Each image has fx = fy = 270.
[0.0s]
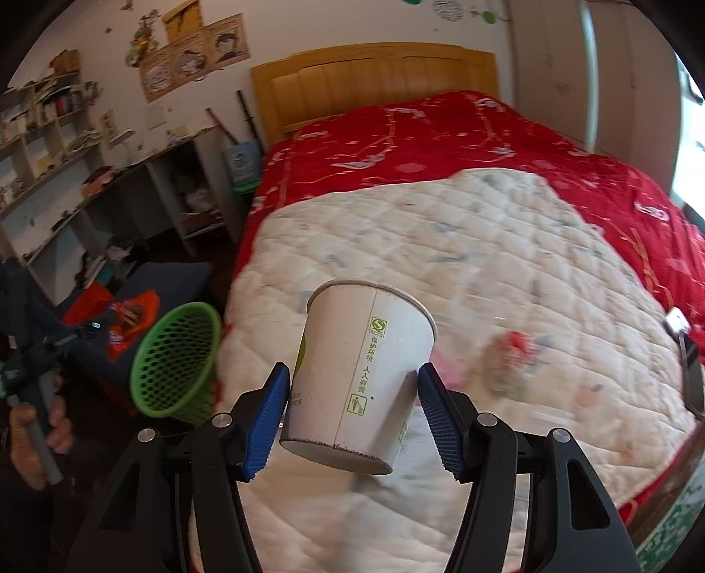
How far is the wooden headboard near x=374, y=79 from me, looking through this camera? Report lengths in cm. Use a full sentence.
The z-distance from the camera to the wooden headboard near x=374, y=79 is 134.3 cm.
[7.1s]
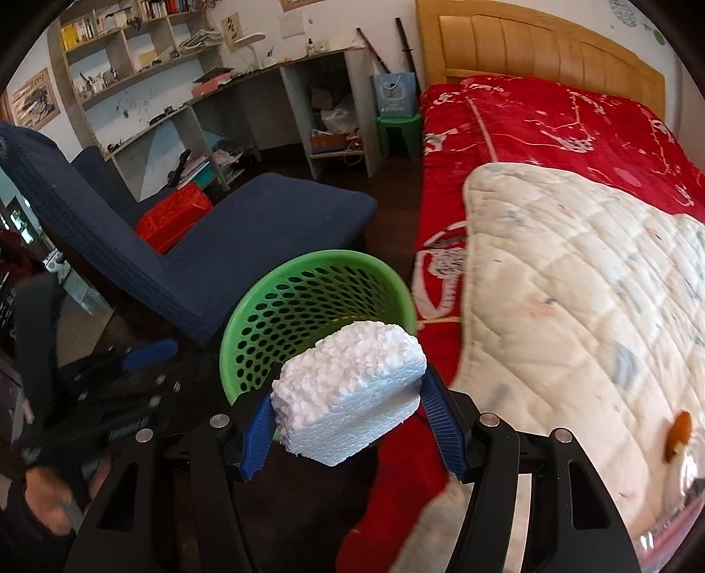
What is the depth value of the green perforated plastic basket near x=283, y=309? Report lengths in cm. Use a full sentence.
In this image, the depth of the green perforated plastic basket near x=283, y=309 is roughly 44.3 cm.
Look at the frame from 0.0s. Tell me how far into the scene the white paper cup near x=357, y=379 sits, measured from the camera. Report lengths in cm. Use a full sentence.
The white paper cup near x=357, y=379 appears at a camera distance of 9.2 cm.
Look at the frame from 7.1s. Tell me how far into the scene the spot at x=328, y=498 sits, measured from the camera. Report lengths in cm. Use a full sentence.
The range from the camera to the spot at x=328, y=498 is 55.8 cm.
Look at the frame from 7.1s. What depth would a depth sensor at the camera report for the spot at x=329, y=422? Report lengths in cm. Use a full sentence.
Looking through the camera, the spot at x=329, y=422 is about 9.3 cm away.
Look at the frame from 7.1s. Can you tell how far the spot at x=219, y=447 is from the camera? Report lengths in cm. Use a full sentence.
The spot at x=219, y=447 appears at a camera distance of 6.1 cm.
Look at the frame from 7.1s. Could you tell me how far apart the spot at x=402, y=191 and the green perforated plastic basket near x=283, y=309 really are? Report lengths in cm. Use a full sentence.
The green perforated plastic basket near x=283, y=309 lies at a distance from the spot at x=402, y=191 of about 107.0 cm.
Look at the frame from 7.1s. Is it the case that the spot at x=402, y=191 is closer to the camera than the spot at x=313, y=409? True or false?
False.
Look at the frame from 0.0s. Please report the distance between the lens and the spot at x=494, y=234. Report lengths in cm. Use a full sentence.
The spot at x=494, y=234 appears at a camera distance of 44.0 cm.
